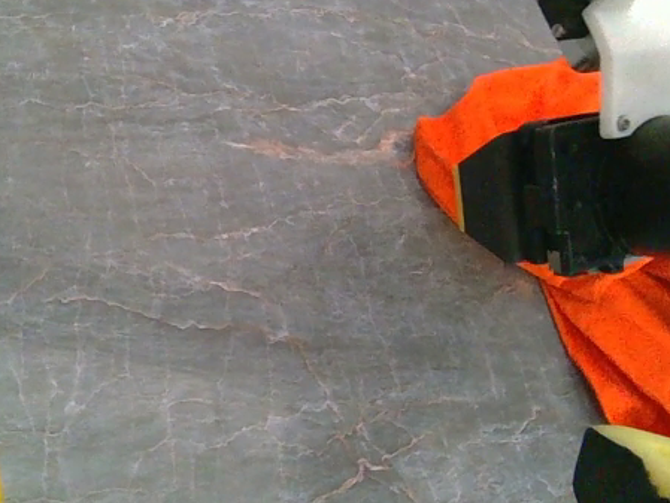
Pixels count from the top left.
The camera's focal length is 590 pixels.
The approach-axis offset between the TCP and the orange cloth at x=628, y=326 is 8.2in.
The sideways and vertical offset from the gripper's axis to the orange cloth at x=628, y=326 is 7.6in to the right and 4.5in down.
